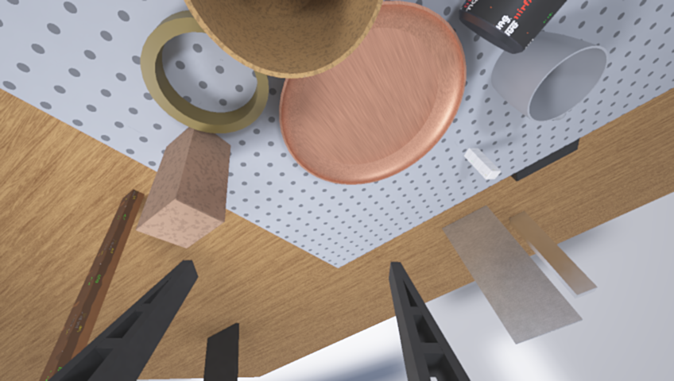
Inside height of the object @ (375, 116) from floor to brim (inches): 0.6 in
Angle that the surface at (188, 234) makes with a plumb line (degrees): 90 deg
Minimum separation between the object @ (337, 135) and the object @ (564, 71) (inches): 1.7 in
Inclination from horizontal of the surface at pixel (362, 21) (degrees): 90 deg
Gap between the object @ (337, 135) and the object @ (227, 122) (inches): 0.5 in
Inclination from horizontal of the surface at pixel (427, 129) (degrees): 24 deg
